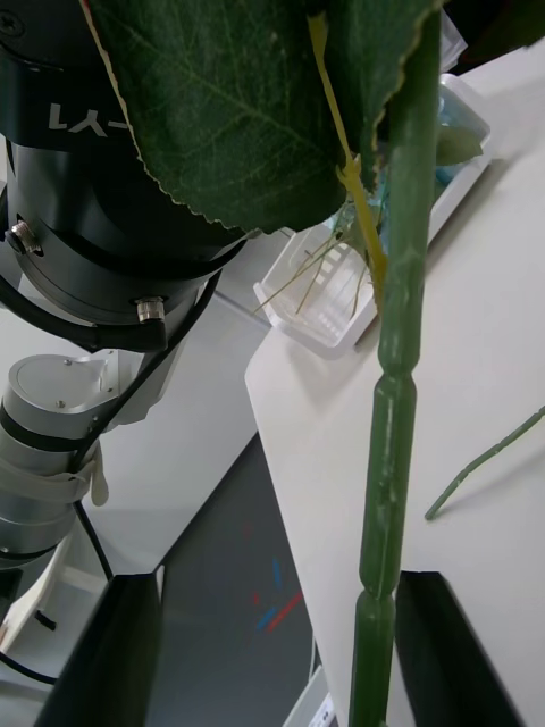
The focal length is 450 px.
### Compute the depth of point [192, 628] in camera coordinates.
A) 2.3 meters B) 4.1 meters
A

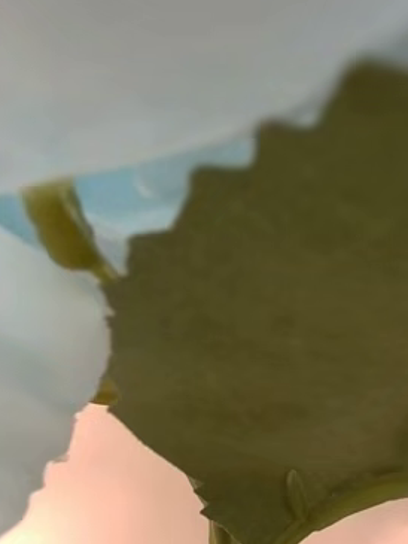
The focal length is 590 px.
### Compute the depth of point [58, 503] in camera coordinates.
0.2 meters.

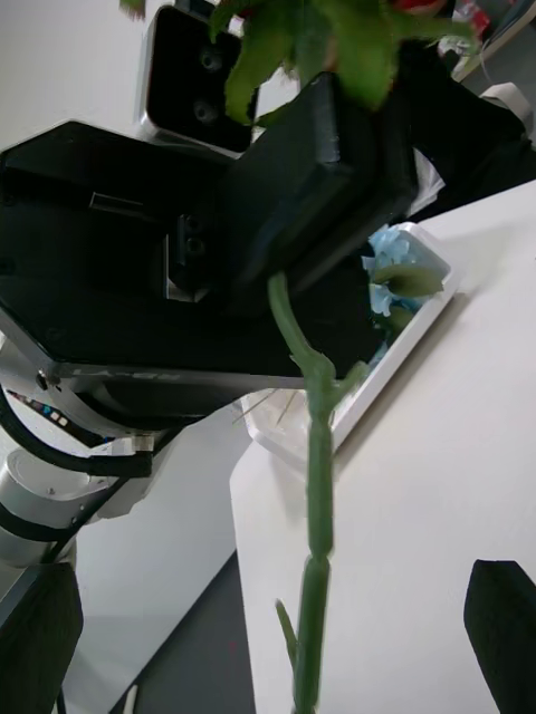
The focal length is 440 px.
### Compute the depth of point [452, 677] in camera coordinates.
0.3 meters.

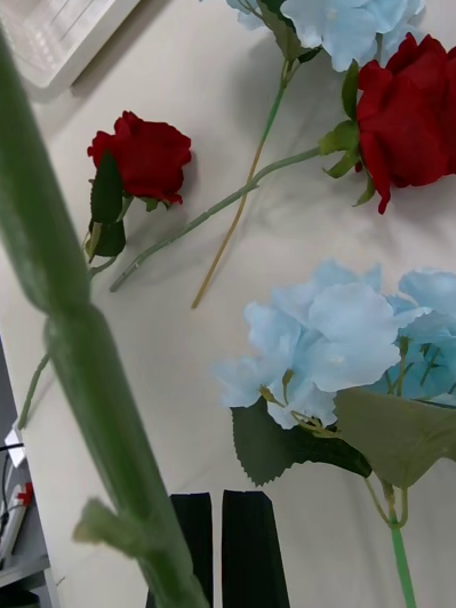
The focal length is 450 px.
### Compute the depth of point [255, 57] in camera coordinates.
A) 0.2 meters B) 0.4 meters
B

